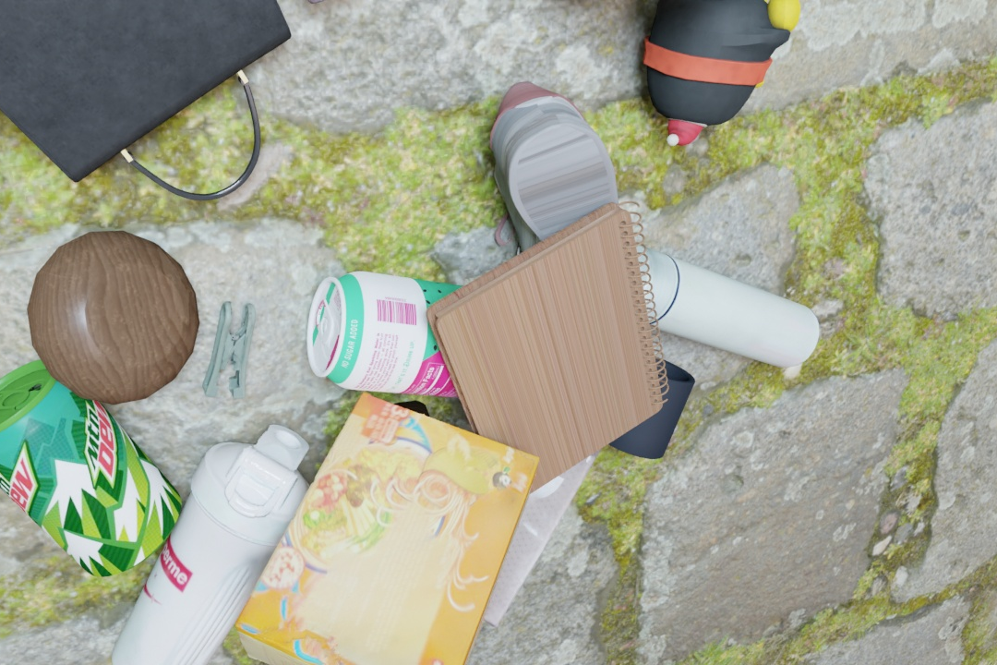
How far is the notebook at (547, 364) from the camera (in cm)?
64.2
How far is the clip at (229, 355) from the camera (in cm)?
63.2
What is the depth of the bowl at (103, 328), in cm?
56.0
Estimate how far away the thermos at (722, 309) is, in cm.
77.3
